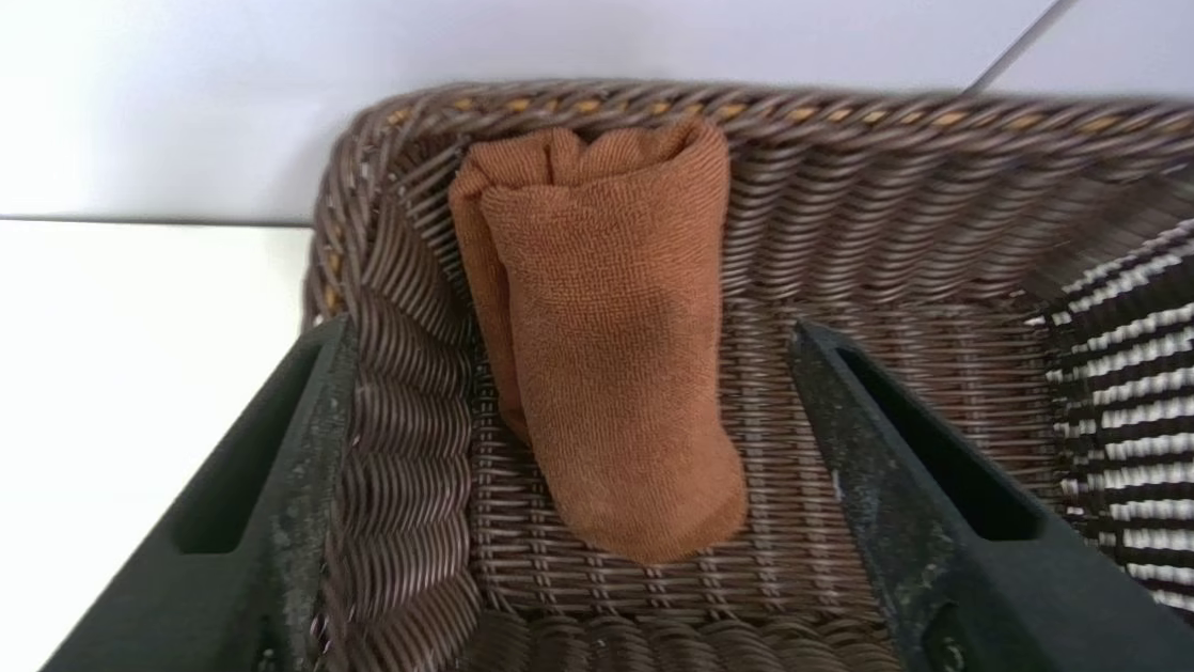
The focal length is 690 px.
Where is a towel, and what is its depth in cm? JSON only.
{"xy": [587, 221], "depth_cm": 16.1}
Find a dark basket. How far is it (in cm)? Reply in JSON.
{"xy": [929, 211], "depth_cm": 22.8}
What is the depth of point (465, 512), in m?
0.263
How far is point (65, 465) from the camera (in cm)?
29.3
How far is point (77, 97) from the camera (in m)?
0.222
